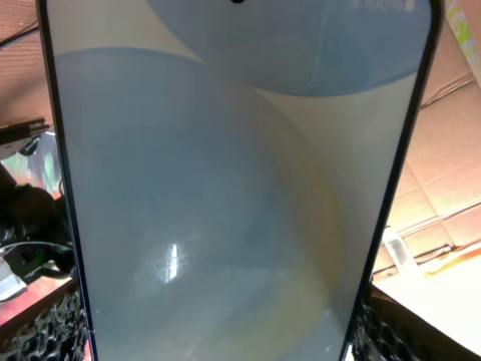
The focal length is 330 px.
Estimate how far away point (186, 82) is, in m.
0.07
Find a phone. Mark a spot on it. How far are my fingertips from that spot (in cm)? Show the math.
Where the fingertips would meet: at (222, 296), depth ≈ 9.5 cm
Phone: at (236, 101), depth ≈ 6.8 cm
Ahead = object depth − fingertip depth = 6.8 − 9.5 = -2.7 cm
Right of the fingertips ≈ 0.3 cm
Down from the fingertips ≈ -5.0 cm
Distance = √(ahead² + right² + down²) = √((-2.7)² + 0.3² + (-5.0)²) = 5.7 cm
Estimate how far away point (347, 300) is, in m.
0.08
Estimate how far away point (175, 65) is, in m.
0.07
